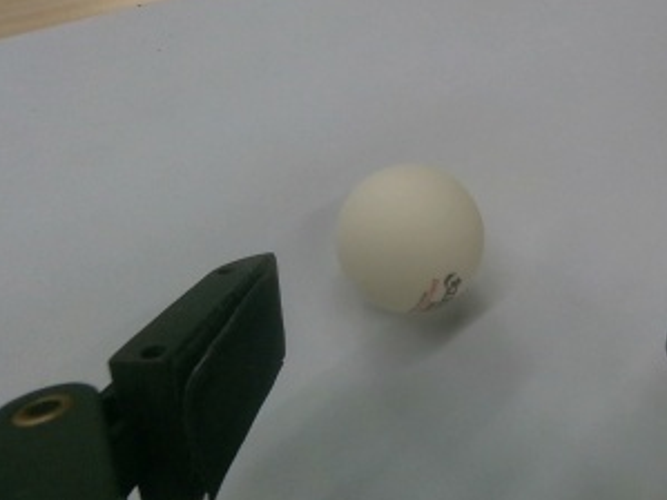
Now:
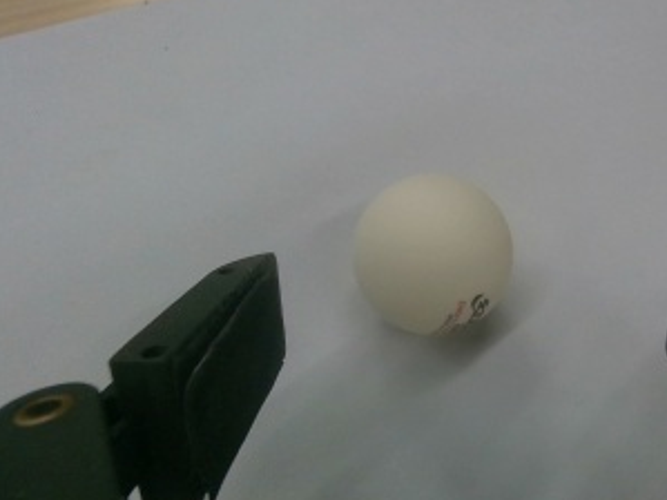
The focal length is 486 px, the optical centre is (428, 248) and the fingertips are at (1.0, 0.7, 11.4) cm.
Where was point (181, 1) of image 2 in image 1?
[174, 3]
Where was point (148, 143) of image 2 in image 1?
[142, 141]
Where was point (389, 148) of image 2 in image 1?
[374, 145]
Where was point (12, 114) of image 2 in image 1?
[9, 113]
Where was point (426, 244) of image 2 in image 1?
[403, 229]
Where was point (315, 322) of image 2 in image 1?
[303, 309]
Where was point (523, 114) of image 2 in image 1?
[504, 114]
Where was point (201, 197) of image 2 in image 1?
[196, 194]
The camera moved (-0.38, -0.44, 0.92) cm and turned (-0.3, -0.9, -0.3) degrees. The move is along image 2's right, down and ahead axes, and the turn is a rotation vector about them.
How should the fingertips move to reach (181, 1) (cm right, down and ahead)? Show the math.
Same point in image 1: (174, 3)
Lens distortion: small
Without the rotation = (174, 3) rotated by (0.3, 0.9, 0.3) degrees = (184, 0)
Parallax in x = 184 - 181 = 3 px, too small to triangulate
Depth by eye: about 20.9 cm
Right of the camera: about -10.8 cm
Down from the camera: about -10.7 cm
Offset = (right, down, depth) - fingertips = (-10.8, -10.7, 20.9) - (1.0, 0.7, 11.4) = (-11.8, -11.4, 9.5) cm
Would closing now pinch that exact spot? no
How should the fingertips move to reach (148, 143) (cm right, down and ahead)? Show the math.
Same point in image 1: (142, 141)
Lens distortion: small
Without the rotation = (142, 141) rotated by (0.3, 0.9, 0.3) degrees = (152, 138)
Parallax in y = 138 - 143 = -5 px, too small to triangulate
Depth by eye: about 16.4 cm
Right of the camera: about -9.6 cm
Down from the camera: about -3.5 cm
Offset = (right, down, depth) - fingertips = (-9.6, -3.5, 16.4) - (1.0, 0.7, 11.4) = (-10.6, -4.2, 5.0) cm
Would closing now pinch that exact spot? no
